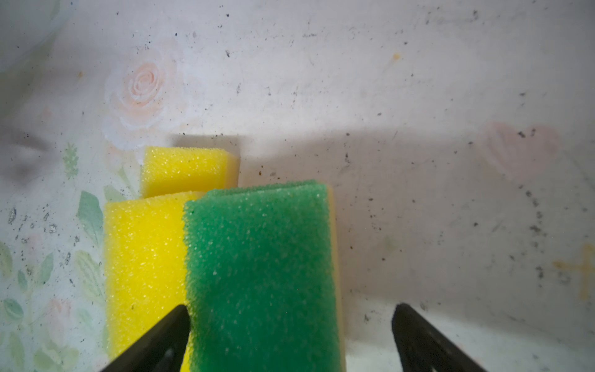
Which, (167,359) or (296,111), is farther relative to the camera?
(296,111)

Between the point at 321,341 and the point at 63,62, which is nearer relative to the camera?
the point at 321,341

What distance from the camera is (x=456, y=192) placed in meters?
0.125

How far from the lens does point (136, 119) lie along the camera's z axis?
19.2 centimetres

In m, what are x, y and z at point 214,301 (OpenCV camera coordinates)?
(-0.034, 0.044, 0.092)

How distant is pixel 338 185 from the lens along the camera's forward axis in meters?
0.143

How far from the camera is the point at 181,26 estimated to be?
0.602ft

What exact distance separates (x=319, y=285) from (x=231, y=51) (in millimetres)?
177

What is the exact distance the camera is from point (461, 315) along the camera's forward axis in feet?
0.400

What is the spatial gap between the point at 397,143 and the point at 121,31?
26.9cm

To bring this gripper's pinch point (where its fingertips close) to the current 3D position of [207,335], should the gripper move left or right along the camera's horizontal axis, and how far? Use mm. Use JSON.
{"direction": "left", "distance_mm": 38}

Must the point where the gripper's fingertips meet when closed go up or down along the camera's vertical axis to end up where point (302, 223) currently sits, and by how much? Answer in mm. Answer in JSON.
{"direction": "up", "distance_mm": 40}

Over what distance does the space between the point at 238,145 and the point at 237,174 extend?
0.023m

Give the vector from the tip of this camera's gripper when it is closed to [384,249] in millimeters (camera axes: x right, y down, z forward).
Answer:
(58, -18, 39)

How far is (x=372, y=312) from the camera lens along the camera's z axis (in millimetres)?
134

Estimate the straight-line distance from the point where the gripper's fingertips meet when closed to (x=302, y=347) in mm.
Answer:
15

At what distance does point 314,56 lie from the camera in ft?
0.496

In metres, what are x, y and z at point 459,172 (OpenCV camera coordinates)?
(0.101, -0.013, 0.125)

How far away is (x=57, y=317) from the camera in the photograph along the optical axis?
209mm

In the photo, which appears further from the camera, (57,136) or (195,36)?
(57,136)

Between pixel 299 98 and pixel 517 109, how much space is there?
130mm

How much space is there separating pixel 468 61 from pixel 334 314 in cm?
15.6

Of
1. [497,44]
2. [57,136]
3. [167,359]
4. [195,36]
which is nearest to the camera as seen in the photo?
[167,359]

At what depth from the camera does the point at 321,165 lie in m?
0.147

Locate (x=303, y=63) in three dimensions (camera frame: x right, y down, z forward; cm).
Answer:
(0.8, -9.0, 15.3)

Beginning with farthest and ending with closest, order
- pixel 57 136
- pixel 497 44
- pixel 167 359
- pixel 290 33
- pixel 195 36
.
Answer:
pixel 57 136 → pixel 195 36 → pixel 290 33 → pixel 497 44 → pixel 167 359

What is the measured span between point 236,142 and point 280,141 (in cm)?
3.7
